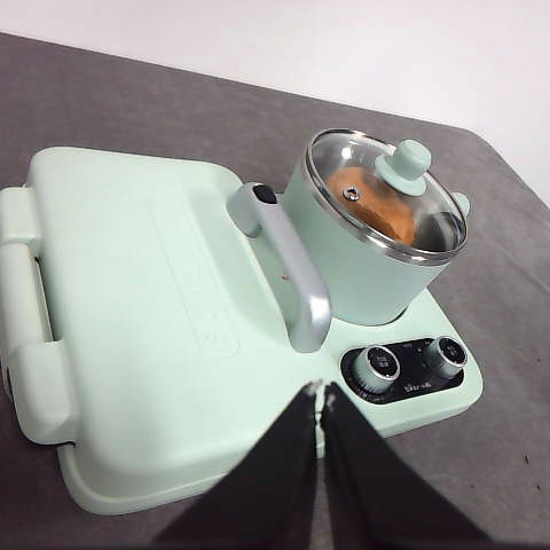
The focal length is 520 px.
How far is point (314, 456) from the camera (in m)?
0.106
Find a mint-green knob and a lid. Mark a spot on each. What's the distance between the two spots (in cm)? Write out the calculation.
Mint-green knob: at (401, 169), depth ~ 42.2 cm
Lid: at (376, 186), depth ~ 43.3 cm
Gap in the image plane ~ 2.3 cm
Depth gap = 43.3 - 42.2 = 1.1 cm
Distance = sqrt(gap in the image plane**2 + depth gap**2) = sqrt(2.3**2 + 1.1**2) = 2.5 cm
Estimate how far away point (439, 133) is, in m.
1.017
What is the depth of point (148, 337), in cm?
30.5
